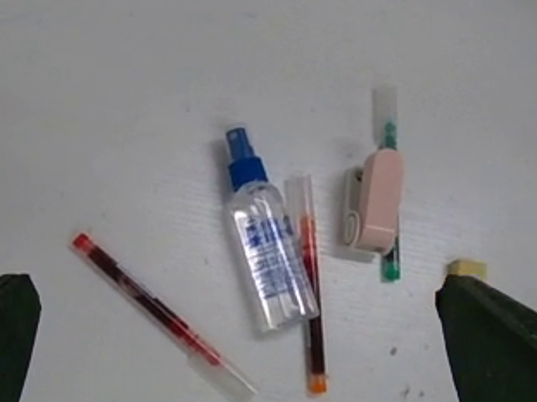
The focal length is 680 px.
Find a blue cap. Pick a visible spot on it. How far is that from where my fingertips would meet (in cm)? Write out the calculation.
Where the fingertips would meet: at (237, 288), depth ≈ 14.9 cm
Blue cap: at (246, 169), depth ≈ 42.0 cm
Ahead = object depth - fingertip depth = 42.0 - 14.9 = 27.1 cm
Right of the fingertips ≈ -0.5 cm
Down from the fingertips ≈ -4.4 cm
Total distance = sqrt(ahead^2 + right^2 + down^2) = sqrt(27.1^2 + (-0.5)^2 + (-4.4)^2) = 27.5 cm
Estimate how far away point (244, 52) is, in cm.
46.8
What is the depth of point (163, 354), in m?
0.399
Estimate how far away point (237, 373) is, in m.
0.407
